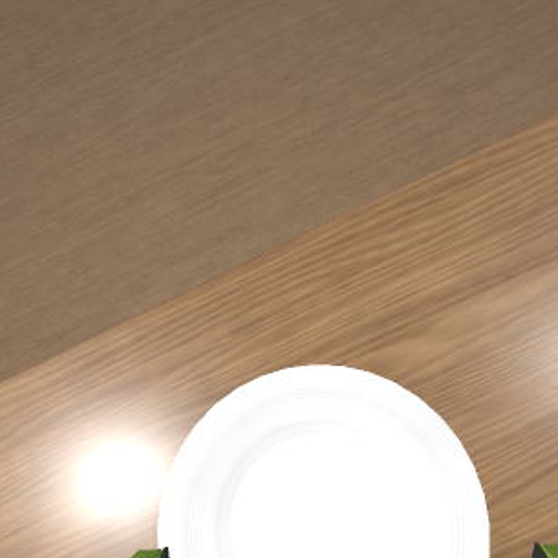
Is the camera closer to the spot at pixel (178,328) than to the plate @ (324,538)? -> No.
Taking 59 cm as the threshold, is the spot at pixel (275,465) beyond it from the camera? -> No.
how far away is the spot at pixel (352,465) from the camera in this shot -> Roughly 31.8 cm.
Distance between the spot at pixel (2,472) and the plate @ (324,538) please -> That's roughly 23.8 cm.
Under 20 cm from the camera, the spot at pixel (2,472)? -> No.
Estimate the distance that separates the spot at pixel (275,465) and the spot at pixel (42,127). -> Estimated: 156.8 cm.
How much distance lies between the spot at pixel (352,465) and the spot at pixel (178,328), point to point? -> Estimated: 16.1 cm.
